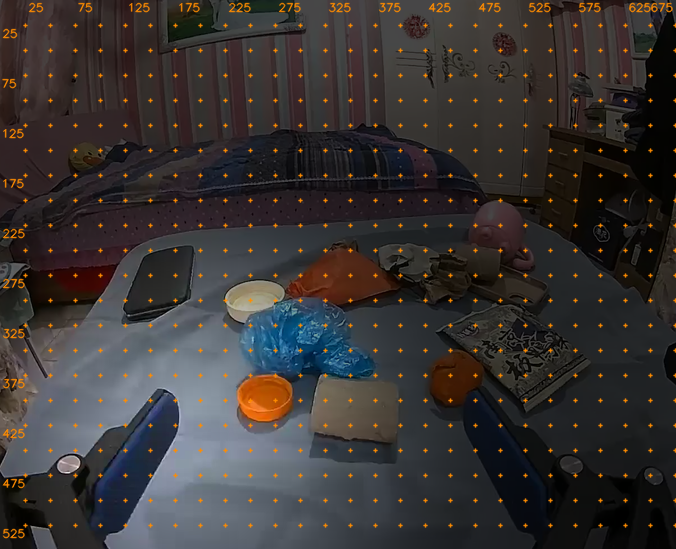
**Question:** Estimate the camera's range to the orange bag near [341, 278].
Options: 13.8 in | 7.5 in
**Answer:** 13.8 in

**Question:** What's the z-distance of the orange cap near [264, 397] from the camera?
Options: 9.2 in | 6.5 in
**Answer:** 9.2 in

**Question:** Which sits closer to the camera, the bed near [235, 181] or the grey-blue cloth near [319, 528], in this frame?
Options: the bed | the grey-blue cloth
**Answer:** the grey-blue cloth

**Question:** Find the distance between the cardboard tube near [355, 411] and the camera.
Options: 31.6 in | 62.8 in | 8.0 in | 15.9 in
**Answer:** 8.0 in

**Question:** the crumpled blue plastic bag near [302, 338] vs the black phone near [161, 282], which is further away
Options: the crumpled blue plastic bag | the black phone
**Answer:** the black phone

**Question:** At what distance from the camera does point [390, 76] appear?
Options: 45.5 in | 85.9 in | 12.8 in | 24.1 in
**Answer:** 85.9 in

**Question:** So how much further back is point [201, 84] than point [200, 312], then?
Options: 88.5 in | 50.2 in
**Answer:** 88.5 in

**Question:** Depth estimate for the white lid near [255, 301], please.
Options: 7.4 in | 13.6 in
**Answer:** 13.6 in

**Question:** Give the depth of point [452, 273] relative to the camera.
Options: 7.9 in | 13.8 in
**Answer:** 13.8 in

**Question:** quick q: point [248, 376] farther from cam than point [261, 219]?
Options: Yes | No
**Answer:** No

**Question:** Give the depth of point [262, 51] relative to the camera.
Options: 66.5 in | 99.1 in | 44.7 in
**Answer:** 99.1 in

